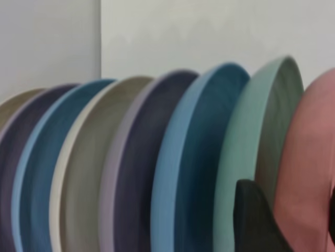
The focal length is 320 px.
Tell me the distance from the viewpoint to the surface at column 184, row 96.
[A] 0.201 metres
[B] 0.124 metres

[A] 0.201 metres

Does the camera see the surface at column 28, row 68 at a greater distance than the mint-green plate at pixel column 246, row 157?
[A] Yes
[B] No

[A] Yes

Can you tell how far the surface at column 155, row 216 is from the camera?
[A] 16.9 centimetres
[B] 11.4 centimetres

[A] 16.9 centimetres

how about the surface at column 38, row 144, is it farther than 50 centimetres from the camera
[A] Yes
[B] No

[B] No

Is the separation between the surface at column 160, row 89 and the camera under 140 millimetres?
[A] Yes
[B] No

[B] No

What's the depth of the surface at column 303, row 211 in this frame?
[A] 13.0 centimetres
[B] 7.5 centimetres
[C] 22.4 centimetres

[A] 13.0 centimetres

